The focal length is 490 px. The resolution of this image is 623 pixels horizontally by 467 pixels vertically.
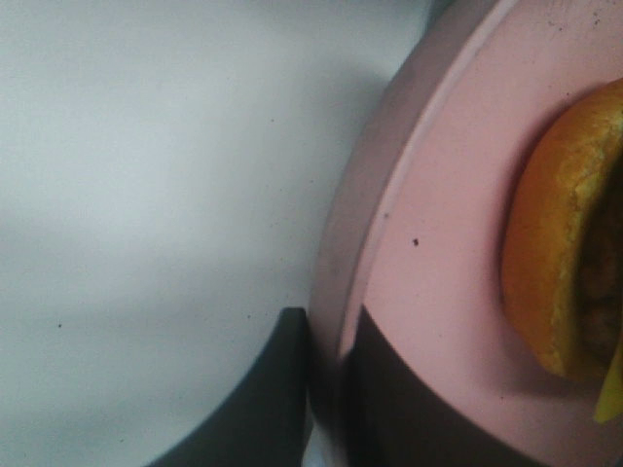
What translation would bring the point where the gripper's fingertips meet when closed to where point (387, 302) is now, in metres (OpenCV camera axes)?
(0.019, -0.009, 0.005)

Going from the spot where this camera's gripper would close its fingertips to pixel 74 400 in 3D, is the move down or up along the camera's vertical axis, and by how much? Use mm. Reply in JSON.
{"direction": "down", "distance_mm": 37}

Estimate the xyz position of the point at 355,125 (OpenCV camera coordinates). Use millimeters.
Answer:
(22, -45, 245)

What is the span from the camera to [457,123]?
121 mm

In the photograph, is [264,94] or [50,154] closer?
[50,154]

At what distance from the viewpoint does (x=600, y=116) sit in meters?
0.136

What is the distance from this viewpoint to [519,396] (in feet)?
0.514

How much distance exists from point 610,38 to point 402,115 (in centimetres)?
8.5

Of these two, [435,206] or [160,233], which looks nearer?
[435,206]

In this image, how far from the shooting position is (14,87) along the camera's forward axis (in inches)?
5.89

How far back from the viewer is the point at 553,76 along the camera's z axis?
132 millimetres

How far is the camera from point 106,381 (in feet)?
0.612

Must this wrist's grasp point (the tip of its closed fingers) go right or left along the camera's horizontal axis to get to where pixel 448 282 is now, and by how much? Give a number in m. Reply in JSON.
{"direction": "right", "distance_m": 0.038}

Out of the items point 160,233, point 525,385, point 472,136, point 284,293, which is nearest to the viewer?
point 472,136

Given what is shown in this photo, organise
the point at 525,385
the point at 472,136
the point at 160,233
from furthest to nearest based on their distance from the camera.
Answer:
the point at 160,233, the point at 525,385, the point at 472,136

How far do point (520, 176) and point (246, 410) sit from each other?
110 millimetres

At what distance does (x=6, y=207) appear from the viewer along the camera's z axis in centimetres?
15.4

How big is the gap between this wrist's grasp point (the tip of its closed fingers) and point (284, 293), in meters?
0.118

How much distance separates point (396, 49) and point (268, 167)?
0.324 ft

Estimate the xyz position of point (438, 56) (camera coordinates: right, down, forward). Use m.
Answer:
(0.023, -0.028, 0.088)

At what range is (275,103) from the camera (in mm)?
214

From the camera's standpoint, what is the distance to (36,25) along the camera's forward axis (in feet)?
0.493

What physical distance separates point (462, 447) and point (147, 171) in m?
0.149

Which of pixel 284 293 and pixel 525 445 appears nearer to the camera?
pixel 525 445

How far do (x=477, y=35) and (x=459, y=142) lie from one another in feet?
0.147

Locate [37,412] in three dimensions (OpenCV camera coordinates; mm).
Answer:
(-96, 69, 172)
